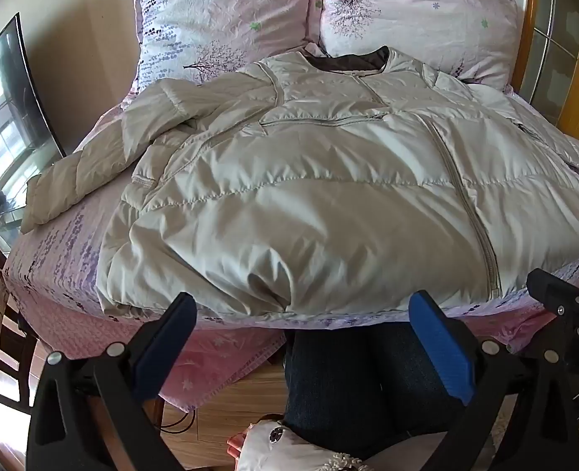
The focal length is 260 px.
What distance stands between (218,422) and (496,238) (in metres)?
0.88

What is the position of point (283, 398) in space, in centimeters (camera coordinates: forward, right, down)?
(69.5, -2.5, 51.4)

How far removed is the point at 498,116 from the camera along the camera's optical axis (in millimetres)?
247

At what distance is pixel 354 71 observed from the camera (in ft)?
1.36

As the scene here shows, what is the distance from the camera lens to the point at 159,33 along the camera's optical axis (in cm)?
39.6

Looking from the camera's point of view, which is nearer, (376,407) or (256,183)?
(256,183)

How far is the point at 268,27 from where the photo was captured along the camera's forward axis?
404 millimetres

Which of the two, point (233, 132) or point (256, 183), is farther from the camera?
point (233, 132)

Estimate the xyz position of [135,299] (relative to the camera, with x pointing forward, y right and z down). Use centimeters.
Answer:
(13.2, -9.3, 3.9)

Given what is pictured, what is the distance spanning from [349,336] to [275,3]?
2.167ft

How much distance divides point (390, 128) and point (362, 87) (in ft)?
0.62

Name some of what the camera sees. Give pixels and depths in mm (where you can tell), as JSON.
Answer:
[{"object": "beige puffer jacket", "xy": [326, 185], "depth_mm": 161}, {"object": "pink bed", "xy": [54, 281]}]

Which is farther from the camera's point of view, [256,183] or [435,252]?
[256,183]

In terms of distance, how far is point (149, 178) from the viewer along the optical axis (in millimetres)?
218

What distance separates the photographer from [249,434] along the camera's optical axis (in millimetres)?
318

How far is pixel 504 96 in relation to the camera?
0.30m

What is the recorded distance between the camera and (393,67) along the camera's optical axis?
40.7cm

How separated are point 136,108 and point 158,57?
230mm
